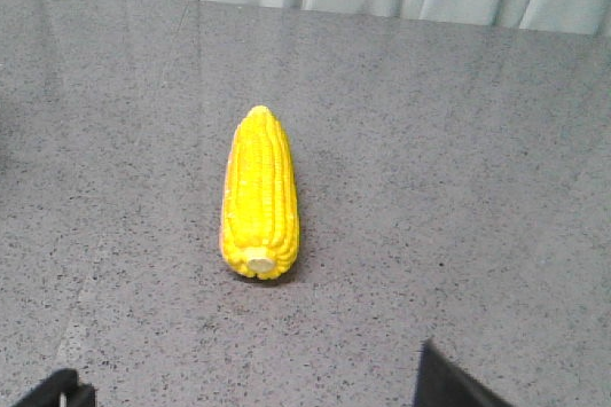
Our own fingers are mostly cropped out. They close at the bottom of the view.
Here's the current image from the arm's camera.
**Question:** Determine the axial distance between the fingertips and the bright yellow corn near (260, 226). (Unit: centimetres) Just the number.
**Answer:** 23.1

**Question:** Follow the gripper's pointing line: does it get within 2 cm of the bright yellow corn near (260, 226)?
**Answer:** No.

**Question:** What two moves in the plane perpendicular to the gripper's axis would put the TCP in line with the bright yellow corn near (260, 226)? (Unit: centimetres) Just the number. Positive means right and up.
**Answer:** 0.8, -3.7

